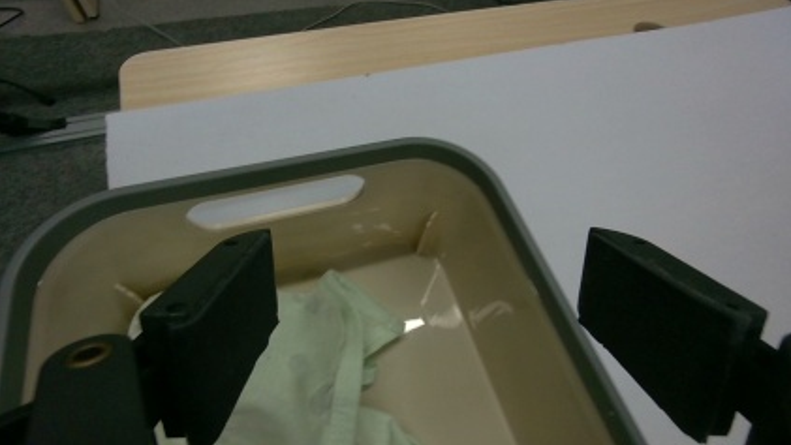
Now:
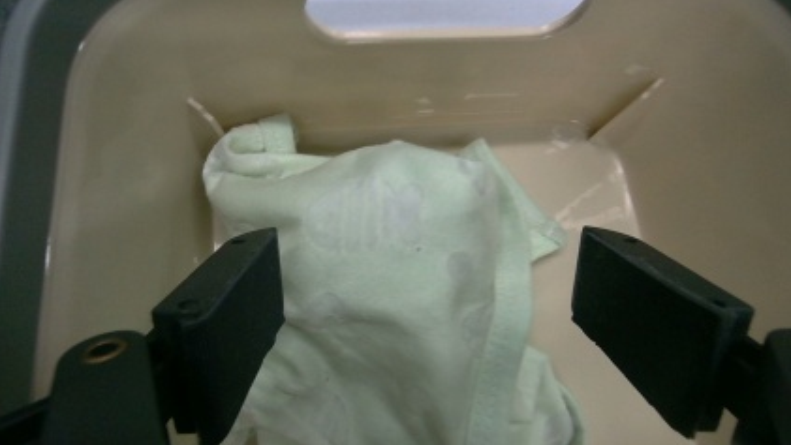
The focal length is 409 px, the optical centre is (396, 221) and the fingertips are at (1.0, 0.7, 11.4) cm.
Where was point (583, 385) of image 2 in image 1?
[433, 435]
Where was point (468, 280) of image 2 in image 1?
[307, 371]
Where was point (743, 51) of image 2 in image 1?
[460, 195]
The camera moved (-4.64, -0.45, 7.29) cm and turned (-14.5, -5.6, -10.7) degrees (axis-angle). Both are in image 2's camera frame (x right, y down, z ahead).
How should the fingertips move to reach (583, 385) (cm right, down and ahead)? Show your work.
Same point in image 1: (433, 435)
Lens distortion: small
Without the rotation = (433, 435) rotated by (14.5, 5.6, 10.7) degrees = (440, 324)
Parallax in x = 440 - 583 = -143 px
Pixels from centre = 440 - 396 = 44 px
Depth = (focal length · move right - pixels from centre · move ahead) / parallax = (409 · (-4.64) - 44 · 7.29) / (-143) = (-1897.76 - 320.76) / (-143) = -2218.52 / (-143) = 15.5 cm
Right of the camera = (x - centre x) · depth / focal length = (583 - 396) · 15.5 / 409 = 7.1 cm
Down from the camera = (y - centre y) · depth / focal length = (385 - 221) · 15.5 / 409 = 6.2 cm
Offset = (right, down, depth) - fingertips = (7.1, 6.2, 15.5) - (1.0, 0.7, 11.4) = (6.1, 5.5, 4.1) cm
Between the fingers? no
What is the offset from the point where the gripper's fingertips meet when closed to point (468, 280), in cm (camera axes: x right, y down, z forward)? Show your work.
Same point in image 1: (307, 371)
Lens distortion: small
Without the rotation = (307, 371) rotated by (14.5, 5.6, 10.7) degrees = (337, 246)
Parallax in x = 337 - 468 = -131 px
Pixels from centre = 337 - 396 = -59 px
Depth = (focal length · move right - pixels from centre · move ahead) / parallax = (409 · (-4.64) - (-59) · 7.29) / (-131) = (-1897.76 - (-430.11)) / (-131) = -1467.65 / (-131) = 11.2 cm
Right of the camera = (x - centre x) · depth / focal length = (468 - 396) · 11.2 / 409 = 2.0 cm
Down from the camera = (y - centre y) · depth / focal length = (280 - 221) · 11.2 / 409 = 1.6 cm
Offset = (right, down, depth) - fingertips = (2.0, 1.6, 11.2) - (1.0, 0.7, 11.4) = (1.0, 0.9, -0.2) cm
Between the fingers? yes
